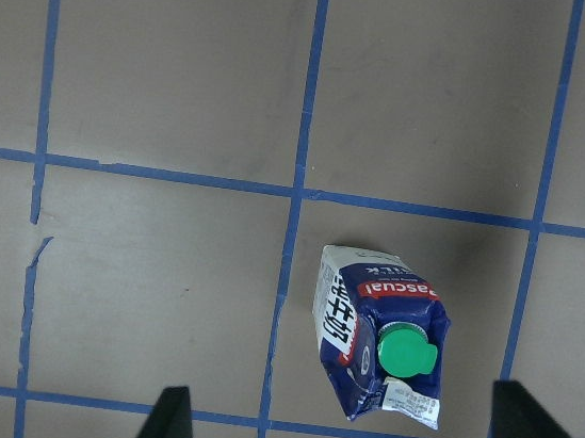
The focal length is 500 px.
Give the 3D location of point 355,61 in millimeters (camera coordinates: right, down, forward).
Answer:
(59, -149, 466)

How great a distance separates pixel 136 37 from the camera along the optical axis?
46.2 cm

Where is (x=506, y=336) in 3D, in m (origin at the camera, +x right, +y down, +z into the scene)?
(0.220, 0.120, 0.505)

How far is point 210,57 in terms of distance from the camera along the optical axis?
0.465 metres

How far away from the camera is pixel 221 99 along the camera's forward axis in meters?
0.470

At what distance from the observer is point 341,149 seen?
478 mm

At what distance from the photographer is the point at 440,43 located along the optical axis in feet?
1.523

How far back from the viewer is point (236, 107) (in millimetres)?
471

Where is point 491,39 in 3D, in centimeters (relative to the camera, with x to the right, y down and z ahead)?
(18.9, -17.0, 46.4)

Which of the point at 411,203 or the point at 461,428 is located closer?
the point at 411,203

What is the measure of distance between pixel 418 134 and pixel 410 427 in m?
0.303

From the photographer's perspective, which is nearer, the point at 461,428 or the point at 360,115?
the point at 360,115

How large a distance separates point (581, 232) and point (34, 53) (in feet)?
1.821

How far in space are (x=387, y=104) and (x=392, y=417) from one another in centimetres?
31.9

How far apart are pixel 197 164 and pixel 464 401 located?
365mm

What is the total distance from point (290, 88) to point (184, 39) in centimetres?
10.8

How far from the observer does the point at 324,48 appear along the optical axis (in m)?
0.464

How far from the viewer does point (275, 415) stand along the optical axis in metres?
0.515

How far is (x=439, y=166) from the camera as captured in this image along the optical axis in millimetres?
480

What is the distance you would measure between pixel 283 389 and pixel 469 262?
8.99 inches

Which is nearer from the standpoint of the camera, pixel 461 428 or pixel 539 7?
pixel 539 7
